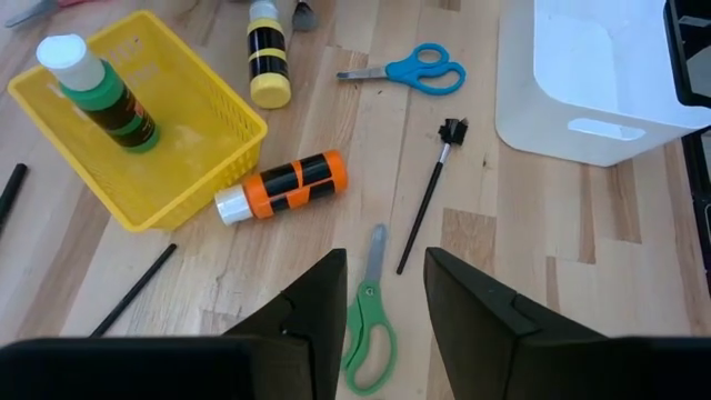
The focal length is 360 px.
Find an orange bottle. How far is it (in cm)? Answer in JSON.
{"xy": [280, 189], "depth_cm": 26.6}
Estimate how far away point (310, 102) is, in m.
0.330
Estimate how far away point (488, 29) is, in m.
0.379
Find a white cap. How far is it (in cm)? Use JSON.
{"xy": [64, 56], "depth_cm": 20.9}
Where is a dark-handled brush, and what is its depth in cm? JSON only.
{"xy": [452, 131], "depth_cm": 32.6}
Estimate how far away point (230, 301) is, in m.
0.266
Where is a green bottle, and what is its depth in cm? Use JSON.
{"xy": [92, 87], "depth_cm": 22.7}
